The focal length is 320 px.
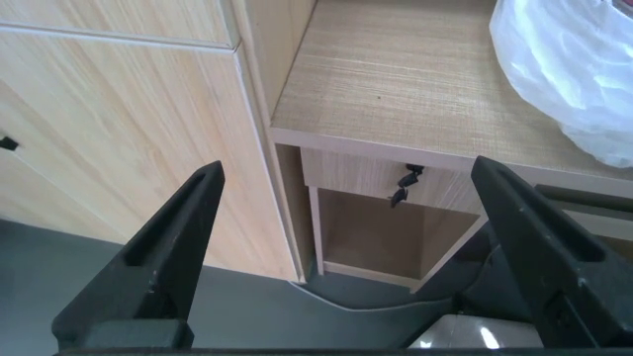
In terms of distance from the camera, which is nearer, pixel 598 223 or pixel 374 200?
pixel 598 223

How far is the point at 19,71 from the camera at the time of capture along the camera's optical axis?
340mm

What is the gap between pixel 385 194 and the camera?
0.471 meters

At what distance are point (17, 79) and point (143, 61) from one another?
177 mm

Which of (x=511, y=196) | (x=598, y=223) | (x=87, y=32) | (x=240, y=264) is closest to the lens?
(x=511, y=196)

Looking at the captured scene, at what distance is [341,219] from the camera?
3.083 feet

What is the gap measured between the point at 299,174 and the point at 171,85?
0.264m

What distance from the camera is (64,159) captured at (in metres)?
0.497

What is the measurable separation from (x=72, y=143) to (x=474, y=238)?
1.061 metres

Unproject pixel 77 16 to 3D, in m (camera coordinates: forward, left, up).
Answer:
(0.268, 0.198, 0.143)

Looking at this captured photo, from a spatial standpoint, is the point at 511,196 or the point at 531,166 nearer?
the point at 511,196

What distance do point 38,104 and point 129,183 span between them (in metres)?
0.175

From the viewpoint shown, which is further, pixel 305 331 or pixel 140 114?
pixel 305 331

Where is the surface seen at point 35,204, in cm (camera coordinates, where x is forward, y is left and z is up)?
(73.7, 64.3, -4.5)

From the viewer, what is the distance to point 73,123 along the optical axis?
403 millimetres

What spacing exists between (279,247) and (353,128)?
0.393 metres

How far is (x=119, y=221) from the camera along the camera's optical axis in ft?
2.347

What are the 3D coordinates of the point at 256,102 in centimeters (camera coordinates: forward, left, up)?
(34.1, 6.0, 8.8)

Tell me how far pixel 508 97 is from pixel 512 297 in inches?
30.92

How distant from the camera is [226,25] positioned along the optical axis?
252mm

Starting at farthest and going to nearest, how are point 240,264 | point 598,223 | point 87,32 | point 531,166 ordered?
1. point 240,264
2. point 598,223
3. point 531,166
4. point 87,32

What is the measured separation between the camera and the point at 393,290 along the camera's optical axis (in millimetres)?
959

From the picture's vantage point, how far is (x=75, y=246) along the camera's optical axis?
43.46 inches
